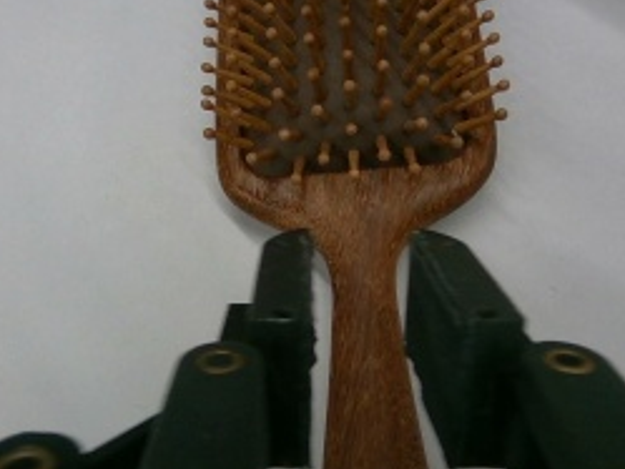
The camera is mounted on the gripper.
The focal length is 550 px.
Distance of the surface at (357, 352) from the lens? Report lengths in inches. 5.5 in
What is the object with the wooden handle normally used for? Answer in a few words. Brushing hair
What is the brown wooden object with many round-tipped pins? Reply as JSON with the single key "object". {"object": "hairbrush"}
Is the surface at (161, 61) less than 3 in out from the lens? no
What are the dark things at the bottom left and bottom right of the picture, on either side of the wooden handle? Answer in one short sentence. They are the fingers of a gripper.
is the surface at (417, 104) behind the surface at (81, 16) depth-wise no
